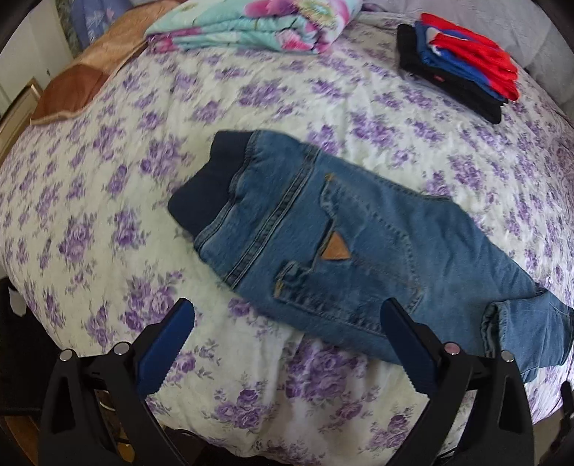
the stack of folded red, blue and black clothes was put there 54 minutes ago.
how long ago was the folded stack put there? 54 minutes ago
Depth to the point at (x=311, y=398), please. In inches, please. 6 in
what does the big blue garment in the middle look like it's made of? it looks like it's made of denim.
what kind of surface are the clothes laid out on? they're on a bed covered with a white sheet that has a purple floral print.
Please tell me the depth of the point at (x=370, y=222) as seen from the camera. In inches, please. 8 in
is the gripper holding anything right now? no, nothing held
